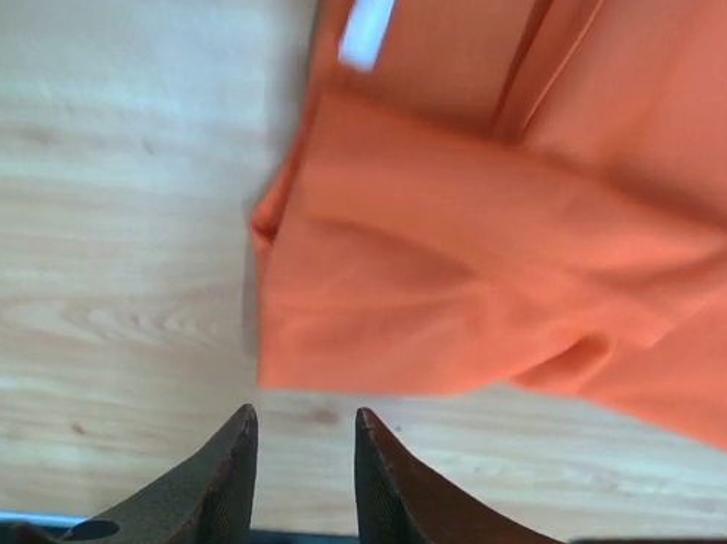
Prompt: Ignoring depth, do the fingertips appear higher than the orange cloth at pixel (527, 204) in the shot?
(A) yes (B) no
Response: B

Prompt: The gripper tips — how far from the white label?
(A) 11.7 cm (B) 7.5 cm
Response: A

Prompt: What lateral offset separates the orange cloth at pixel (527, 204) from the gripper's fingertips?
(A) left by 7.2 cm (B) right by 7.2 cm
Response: B

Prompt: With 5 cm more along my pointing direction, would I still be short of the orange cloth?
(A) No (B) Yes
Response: B

